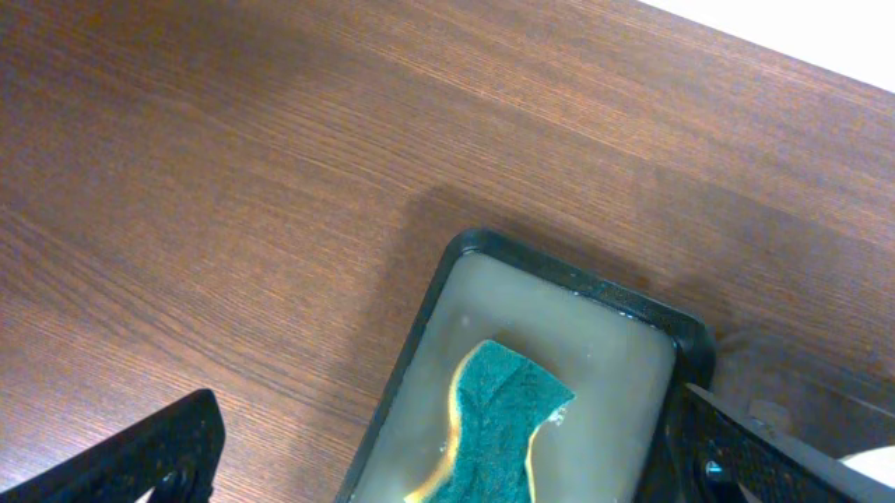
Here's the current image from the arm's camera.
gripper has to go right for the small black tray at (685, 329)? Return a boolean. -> true
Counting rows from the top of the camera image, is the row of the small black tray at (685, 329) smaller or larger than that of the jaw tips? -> smaller
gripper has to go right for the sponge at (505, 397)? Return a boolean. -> true
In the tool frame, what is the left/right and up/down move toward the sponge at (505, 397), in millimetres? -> 36 millimetres right, 134 millimetres down
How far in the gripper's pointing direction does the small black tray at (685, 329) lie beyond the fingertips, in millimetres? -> approx. 184 millimetres
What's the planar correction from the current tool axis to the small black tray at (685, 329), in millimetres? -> 163 millimetres right, 111 millimetres down
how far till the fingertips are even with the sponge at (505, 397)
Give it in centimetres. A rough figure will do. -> approx. 14 centimetres
